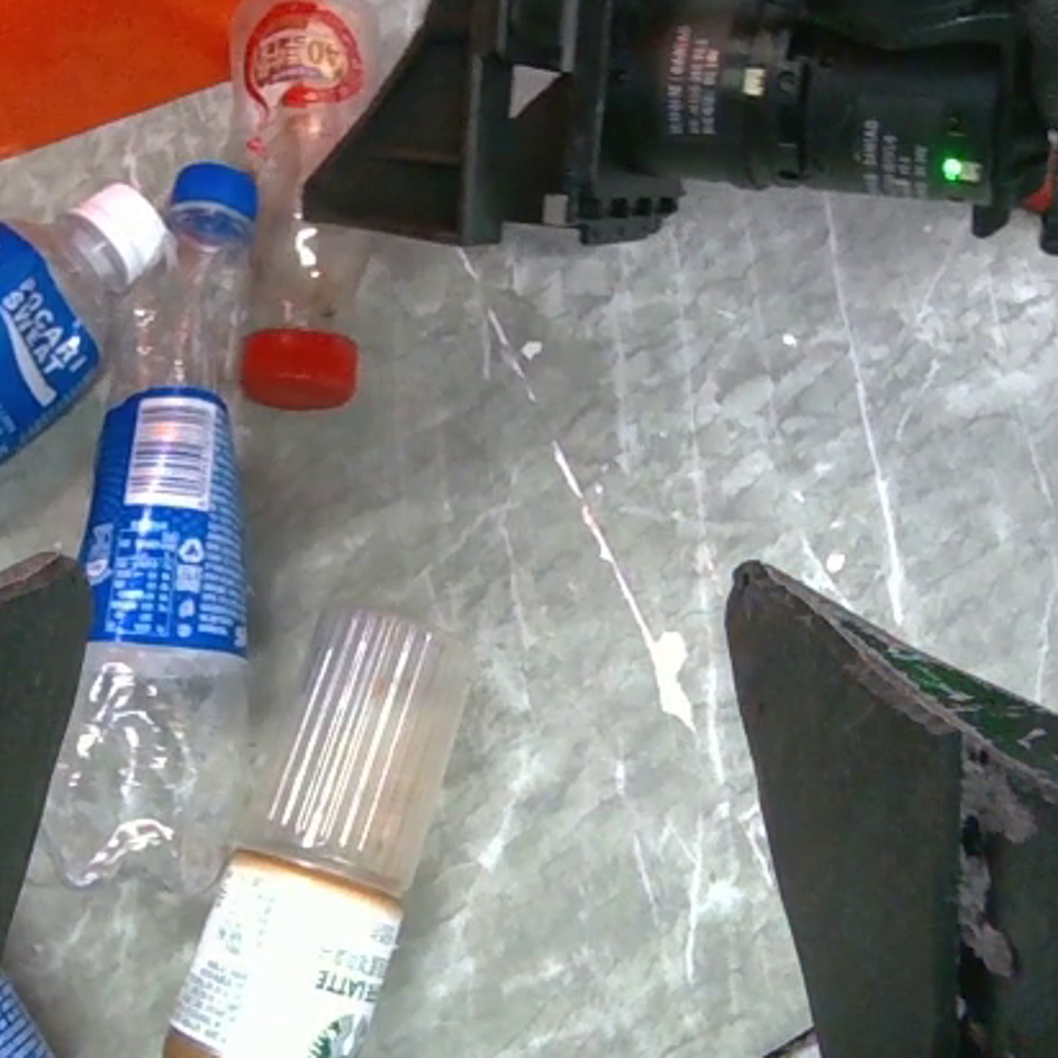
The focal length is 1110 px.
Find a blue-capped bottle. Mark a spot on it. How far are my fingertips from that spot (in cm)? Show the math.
Where the fingertips would meet: pixel (403, 579), depth ≈ 14.9 cm
Blue-capped bottle: pixel (152, 756), depth ≈ 31.0 cm
Ahead = object depth - fingertip depth = 31.0 - 14.9 = 16.1 cm
Right of the fingertips ≈ -7.7 cm
Down from the fingertips ≈ 6.9 cm
Straight-line distance = √(ahead² + right² + down²) = √(16.1² + (-7.7)² + 6.9²) = 19.1 cm
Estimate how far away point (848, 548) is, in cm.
42.8
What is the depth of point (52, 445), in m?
0.38
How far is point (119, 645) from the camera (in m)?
0.31
